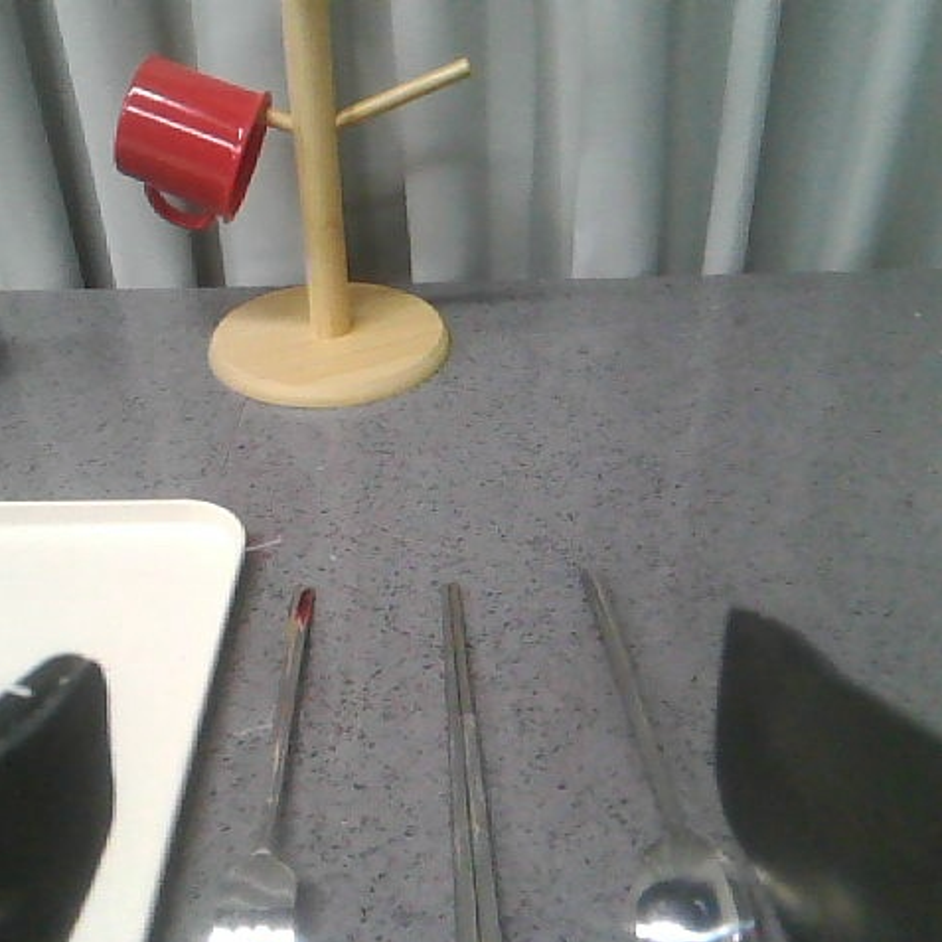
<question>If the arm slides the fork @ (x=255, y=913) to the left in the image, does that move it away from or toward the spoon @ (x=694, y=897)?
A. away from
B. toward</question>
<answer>A. away from</answer>
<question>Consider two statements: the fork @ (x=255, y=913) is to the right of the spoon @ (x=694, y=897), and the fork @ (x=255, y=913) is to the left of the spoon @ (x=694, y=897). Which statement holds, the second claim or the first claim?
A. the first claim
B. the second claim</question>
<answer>B. the second claim</answer>
